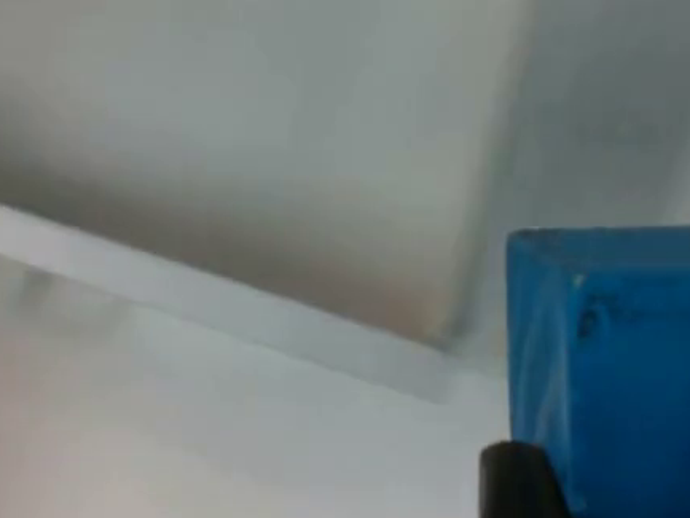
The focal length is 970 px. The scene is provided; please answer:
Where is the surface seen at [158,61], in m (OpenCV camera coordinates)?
(-0.058, -0.062, 0.307)

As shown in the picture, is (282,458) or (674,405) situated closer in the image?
(674,405)

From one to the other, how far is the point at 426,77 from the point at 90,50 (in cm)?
10.6

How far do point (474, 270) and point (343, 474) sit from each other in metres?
0.071

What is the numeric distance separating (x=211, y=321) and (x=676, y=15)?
0.166m

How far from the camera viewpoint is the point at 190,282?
0.971 ft

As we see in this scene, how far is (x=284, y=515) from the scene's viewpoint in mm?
287

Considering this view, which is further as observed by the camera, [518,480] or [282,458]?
[282,458]

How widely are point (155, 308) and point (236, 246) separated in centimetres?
3.1

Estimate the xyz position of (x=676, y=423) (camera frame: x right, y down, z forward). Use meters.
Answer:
(0.033, 0.016, 0.095)

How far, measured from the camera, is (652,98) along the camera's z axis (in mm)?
284

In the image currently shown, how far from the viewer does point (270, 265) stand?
0.970 feet

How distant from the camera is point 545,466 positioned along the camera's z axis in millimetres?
107

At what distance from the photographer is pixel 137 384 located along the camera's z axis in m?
0.298

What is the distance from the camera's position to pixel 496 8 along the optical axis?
29.4 centimetres

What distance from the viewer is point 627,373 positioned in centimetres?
9.5

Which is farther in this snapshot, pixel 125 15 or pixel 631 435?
pixel 125 15

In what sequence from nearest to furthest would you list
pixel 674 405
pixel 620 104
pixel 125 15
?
pixel 674 405 < pixel 620 104 < pixel 125 15

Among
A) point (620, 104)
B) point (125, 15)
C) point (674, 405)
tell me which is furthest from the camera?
point (125, 15)

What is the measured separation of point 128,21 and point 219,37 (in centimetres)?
3.0

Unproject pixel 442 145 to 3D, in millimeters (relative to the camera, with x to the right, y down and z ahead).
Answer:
(29, -34, 292)

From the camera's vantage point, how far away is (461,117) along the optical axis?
29.2cm
